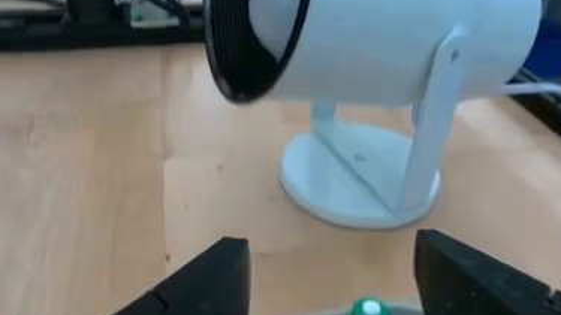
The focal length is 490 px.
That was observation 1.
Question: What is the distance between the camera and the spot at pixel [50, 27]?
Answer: 48.2 cm

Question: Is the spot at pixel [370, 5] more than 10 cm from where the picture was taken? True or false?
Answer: true

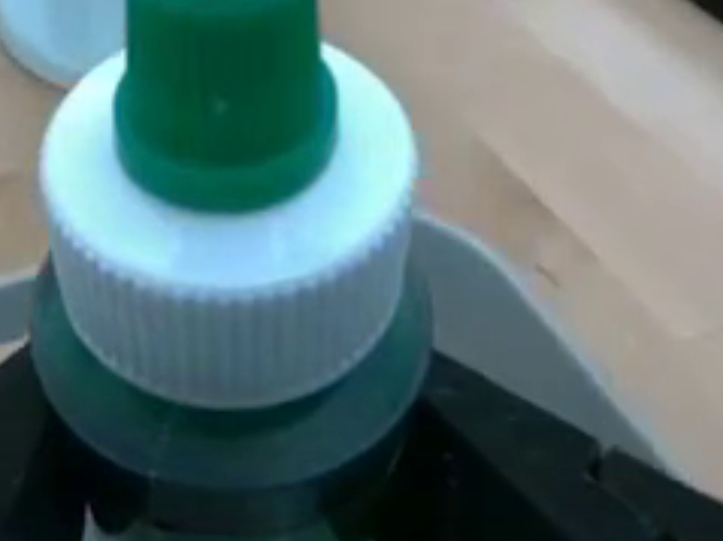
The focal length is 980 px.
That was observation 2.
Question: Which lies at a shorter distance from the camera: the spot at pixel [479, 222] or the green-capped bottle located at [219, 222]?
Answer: the green-capped bottle located at [219, 222]

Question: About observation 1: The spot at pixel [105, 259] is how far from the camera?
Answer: 25.9 cm

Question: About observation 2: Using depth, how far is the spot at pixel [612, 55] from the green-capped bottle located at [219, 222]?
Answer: 29.1 cm

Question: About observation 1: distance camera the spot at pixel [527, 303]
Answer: 6.9 cm

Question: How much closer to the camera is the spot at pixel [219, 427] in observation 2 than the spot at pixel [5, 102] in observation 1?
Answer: 31.9 cm

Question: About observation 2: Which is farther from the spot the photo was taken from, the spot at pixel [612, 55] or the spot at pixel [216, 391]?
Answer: the spot at pixel [612, 55]

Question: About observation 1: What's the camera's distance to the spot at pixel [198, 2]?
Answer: 54.4 cm

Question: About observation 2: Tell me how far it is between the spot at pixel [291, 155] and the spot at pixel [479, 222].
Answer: 20.8 cm

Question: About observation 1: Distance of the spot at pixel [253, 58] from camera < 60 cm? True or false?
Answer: true

